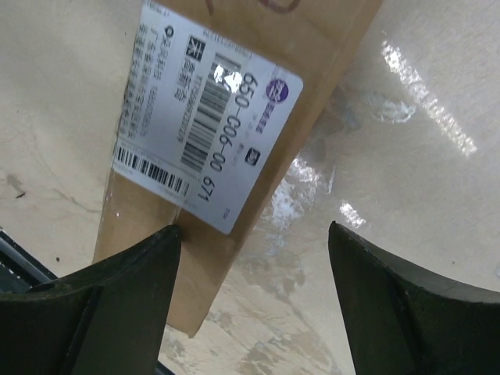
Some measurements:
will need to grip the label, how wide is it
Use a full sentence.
The width of the label is 64mm.
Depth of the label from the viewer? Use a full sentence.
The z-distance from the camera to the label is 119mm.
